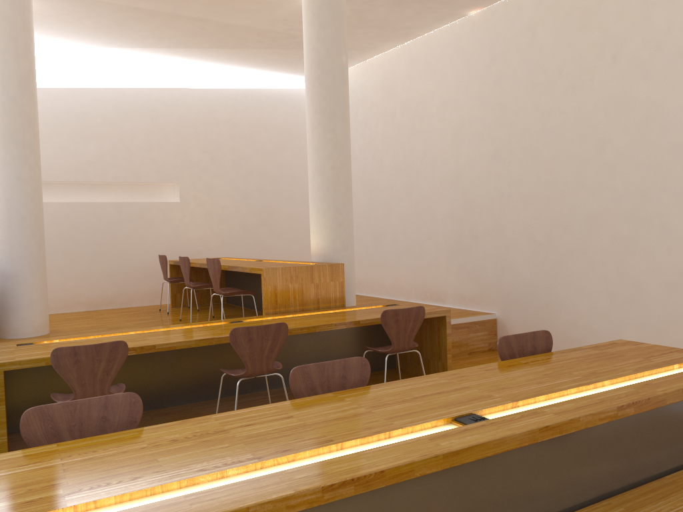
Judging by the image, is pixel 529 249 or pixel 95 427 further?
pixel 529 249

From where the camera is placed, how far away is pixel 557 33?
5.24 m

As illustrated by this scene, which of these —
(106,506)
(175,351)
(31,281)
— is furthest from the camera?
(31,281)

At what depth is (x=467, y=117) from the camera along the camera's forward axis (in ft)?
20.7

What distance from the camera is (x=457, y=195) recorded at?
6.49 metres

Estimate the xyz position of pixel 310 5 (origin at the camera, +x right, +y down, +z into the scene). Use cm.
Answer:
(-29, -236, 558)

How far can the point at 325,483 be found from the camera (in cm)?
151

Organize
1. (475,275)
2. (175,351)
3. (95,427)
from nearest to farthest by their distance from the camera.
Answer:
(95,427), (175,351), (475,275)

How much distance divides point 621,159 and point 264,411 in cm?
388

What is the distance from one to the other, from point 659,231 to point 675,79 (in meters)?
1.13

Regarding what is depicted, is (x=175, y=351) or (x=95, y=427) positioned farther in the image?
(x=175, y=351)

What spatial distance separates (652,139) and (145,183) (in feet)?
19.9

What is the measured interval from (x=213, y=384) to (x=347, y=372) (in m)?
2.28

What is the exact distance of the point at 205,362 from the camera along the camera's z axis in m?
4.51

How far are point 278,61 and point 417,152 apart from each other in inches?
93.0

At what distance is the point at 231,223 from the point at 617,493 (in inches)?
275

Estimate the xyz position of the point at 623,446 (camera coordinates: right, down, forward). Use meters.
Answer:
(1.01, 0.68, 2.11)

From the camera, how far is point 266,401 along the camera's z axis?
14.6 ft

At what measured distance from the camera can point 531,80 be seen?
217 inches

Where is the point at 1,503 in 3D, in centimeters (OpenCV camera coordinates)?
(-83, 61, 145)

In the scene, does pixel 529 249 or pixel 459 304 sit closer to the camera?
pixel 529 249

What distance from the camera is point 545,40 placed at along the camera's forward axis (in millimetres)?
5354

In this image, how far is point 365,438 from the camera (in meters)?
1.83
